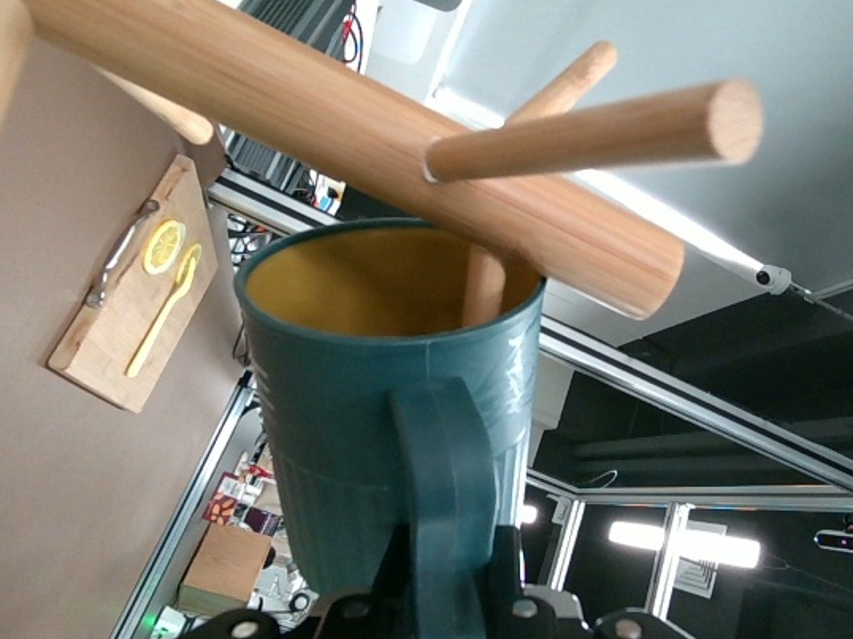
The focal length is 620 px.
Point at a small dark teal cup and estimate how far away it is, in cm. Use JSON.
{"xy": [398, 408], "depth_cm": 12.0}
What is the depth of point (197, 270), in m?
0.813
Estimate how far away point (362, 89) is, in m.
0.143
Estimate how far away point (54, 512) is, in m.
0.731
